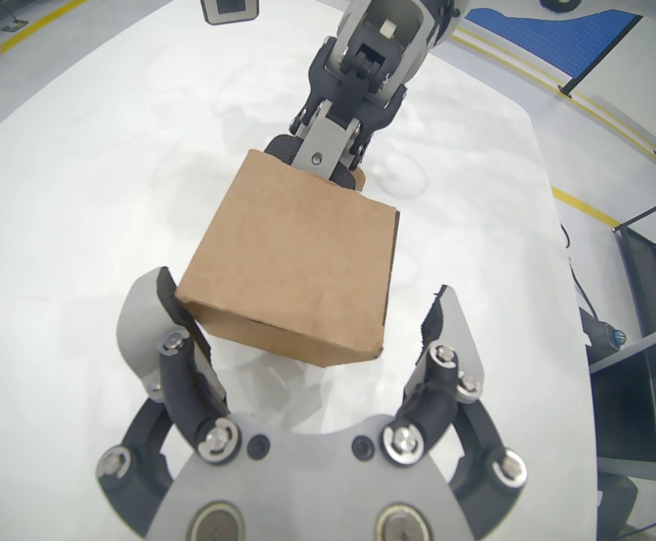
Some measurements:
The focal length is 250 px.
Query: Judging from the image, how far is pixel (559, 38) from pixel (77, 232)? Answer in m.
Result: 3.306 meters
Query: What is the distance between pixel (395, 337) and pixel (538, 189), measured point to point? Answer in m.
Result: 0.335 meters
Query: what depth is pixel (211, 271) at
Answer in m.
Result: 0.089 meters
